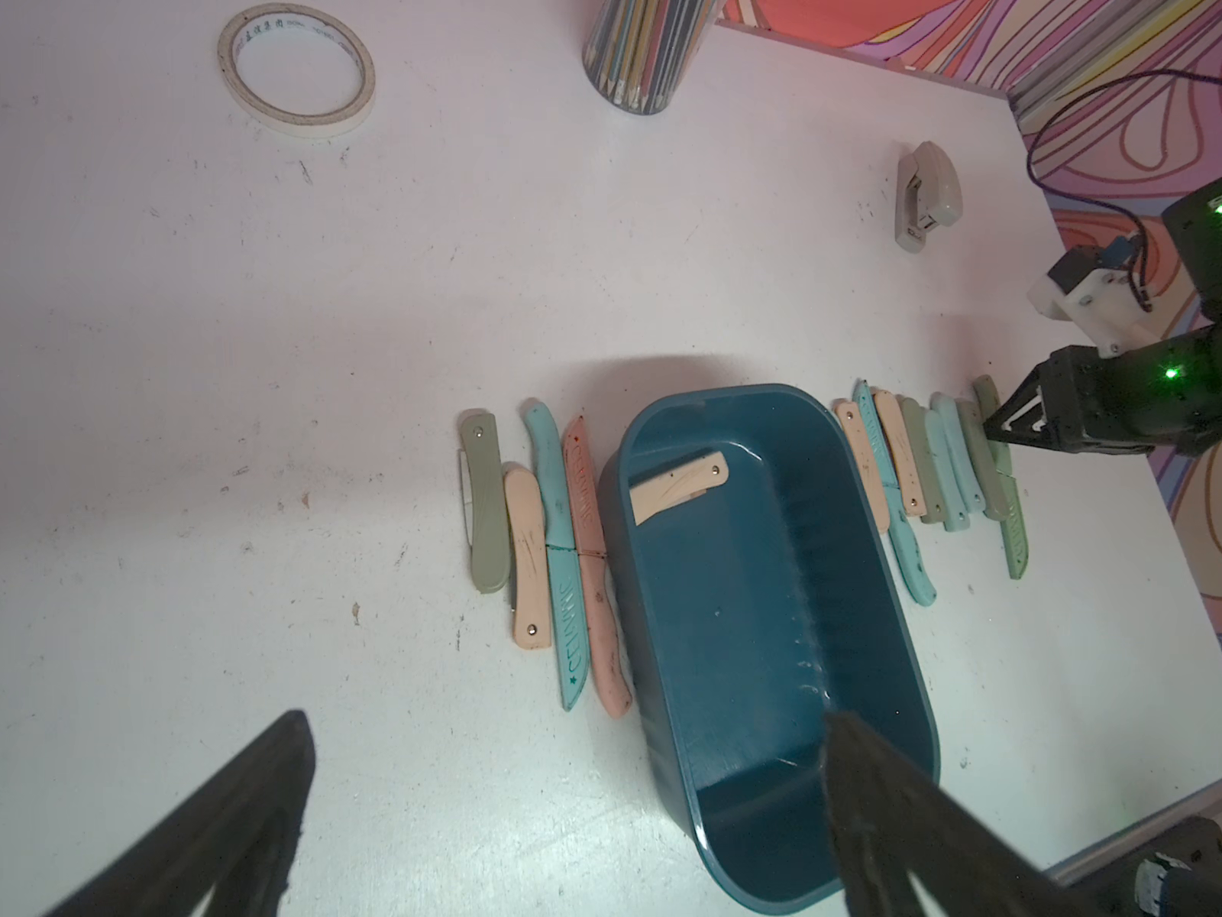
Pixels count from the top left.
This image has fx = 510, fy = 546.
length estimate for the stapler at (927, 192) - 8.7 centimetres
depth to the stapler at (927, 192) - 47.7 centimetres
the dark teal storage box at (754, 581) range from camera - 34.3 centimetres
